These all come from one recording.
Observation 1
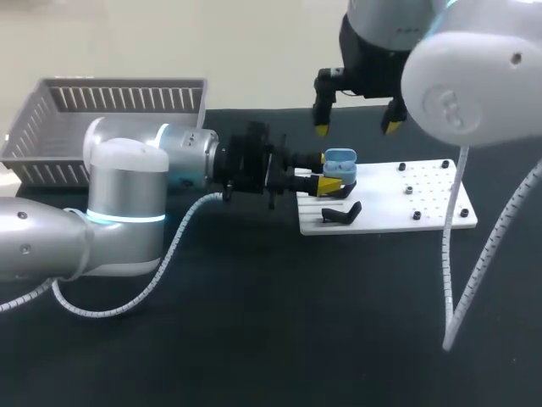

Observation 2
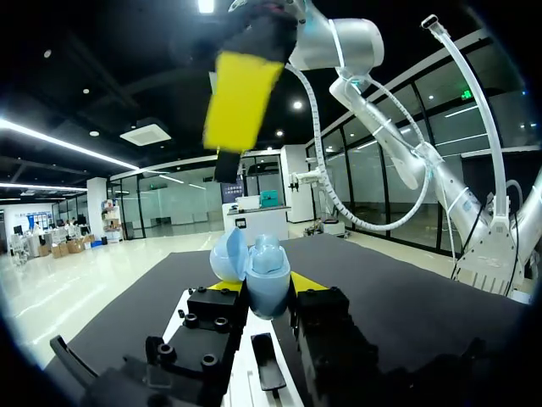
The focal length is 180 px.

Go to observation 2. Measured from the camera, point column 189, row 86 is 7.2 feet away.
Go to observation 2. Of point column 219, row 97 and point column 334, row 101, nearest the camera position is point column 219, row 97.
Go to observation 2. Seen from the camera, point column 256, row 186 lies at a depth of 16.4 feet.
